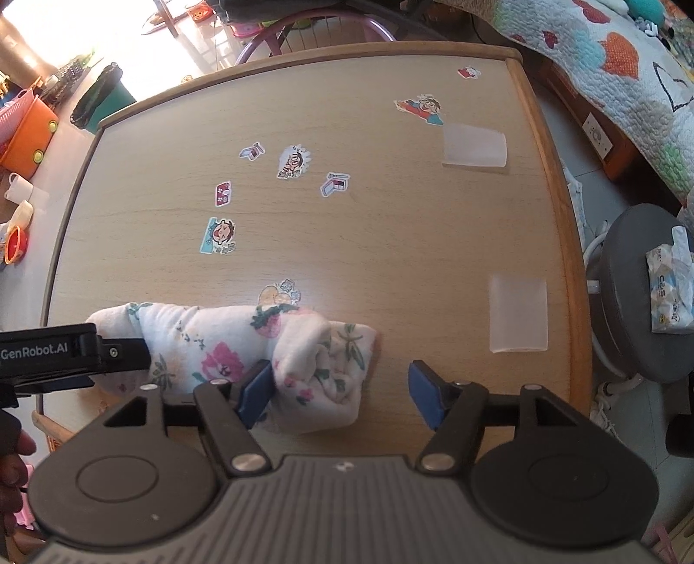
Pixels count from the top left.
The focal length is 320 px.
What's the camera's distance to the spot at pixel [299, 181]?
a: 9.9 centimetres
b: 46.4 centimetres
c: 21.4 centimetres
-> c
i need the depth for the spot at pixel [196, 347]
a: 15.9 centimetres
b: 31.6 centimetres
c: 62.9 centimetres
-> a
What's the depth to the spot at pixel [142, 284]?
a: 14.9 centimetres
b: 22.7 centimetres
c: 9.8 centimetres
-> b
